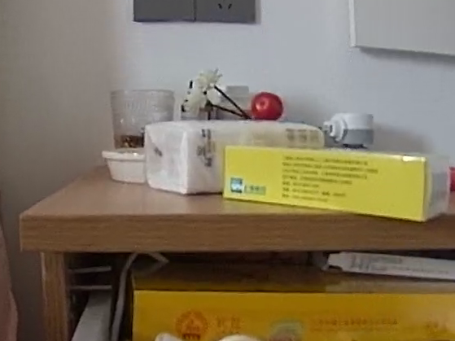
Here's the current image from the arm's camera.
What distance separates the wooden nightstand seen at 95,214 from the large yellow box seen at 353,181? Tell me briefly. roughly 17.1 cm
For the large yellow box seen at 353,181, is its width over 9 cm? no
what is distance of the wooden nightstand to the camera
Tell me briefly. 39.0 cm, roughly.
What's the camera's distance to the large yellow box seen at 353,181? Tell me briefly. 38.4 cm from the camera.
